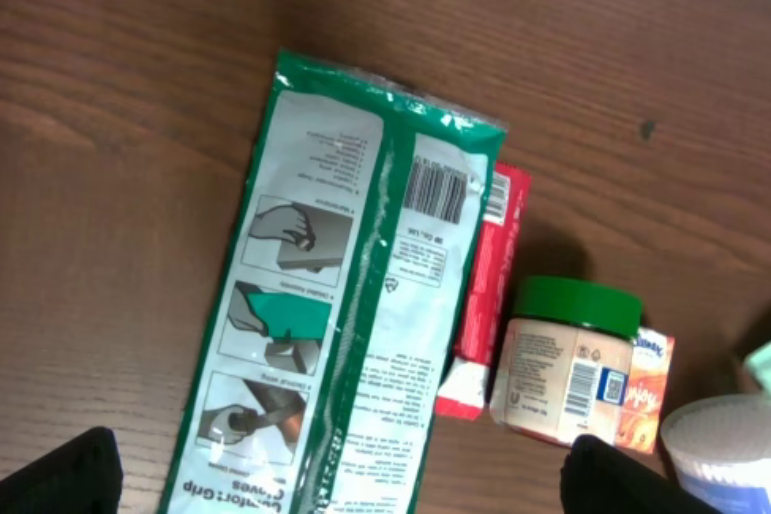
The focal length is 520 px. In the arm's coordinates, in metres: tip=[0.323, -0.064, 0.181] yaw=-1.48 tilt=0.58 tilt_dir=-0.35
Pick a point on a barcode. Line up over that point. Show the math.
Barcode: pixel (436, 184)
Spot straight below the gripper: (254, 366)
Error right in the image: about 0.100 m
Error up in the image: about 0.101 m
Image right, in the arm's axes = (cos(yaw), sin(yaw)) = (cos(-1.48), sin(-1.48)) = (0.091, -0.996)
Image up, in the arm's axes = (-sin(yaw), cos(yaw)) = (0.996, 0.091)
Move = error right * image right + error up * image up = 0.100 * (0.091, -0.996) + 0.101 * (0.996, 0.091) = (0.110, -0.090) m
New position = tip + move = (0.323, -0.064) + (0.110, -0.090) = (0.433, -0.154) m
Length of the move = sqrt(0.110^2 + (-0.090)^2) = 0.142 m
Lined up before moving (within 0.02 m)? 0.142 >= 0.02, so no
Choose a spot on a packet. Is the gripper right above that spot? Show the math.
Packet: pixel (300, 454)
Spot straight below the gripper: (254, 366)
Error right in the image: about 0.025 m
Error up in the image: about -0.045 m
Image right, in the arm's axes = (cos(yaw), sin(yaw)) = (cos(-1.48), sin(-1.48)) = (0.091, -0.996)
Image up, in the arm's axes = (-sin(yaw), cos(yaw)) = (0.996, 0.091)
Move = error right * image right + error up * image up = 0.025 * (0.091, -0.996) + (-0.045) * (0.996, 0.091) = (-0.043, -0.029) m
New position = tip + move = (0.323, -0.064) + (-0.043, -0.029) = (0.280, -0.093) m
Length of the move = sqrt((-0.043)^2 + (-0.029)^2) = 0.052 m
Lined up (within 0.02 m)? 0.052 >= 0.02, so no
